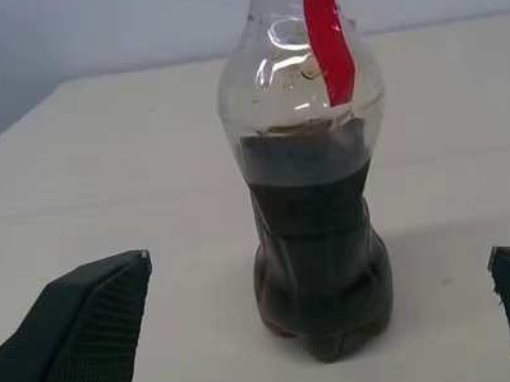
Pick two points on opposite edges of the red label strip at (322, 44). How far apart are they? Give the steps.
True span ≈ 1.1 cm
Edges: (311, 48), (344, 39)
Apparent span = sqrt((344 - 311)^2 + (48 - 39)^2) = 34 px
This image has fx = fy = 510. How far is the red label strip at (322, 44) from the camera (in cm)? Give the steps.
Distance = focal length * true span / apparent span = 510 * 1.1 / 34 = 16.5 cm
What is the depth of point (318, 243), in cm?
18.3
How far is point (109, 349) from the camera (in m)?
0.08
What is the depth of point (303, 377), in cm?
20.1
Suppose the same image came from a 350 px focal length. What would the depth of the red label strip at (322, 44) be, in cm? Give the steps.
Distance = focal length * true span / apparent span = 350 * 1.1 / 34 = 11.3 cm
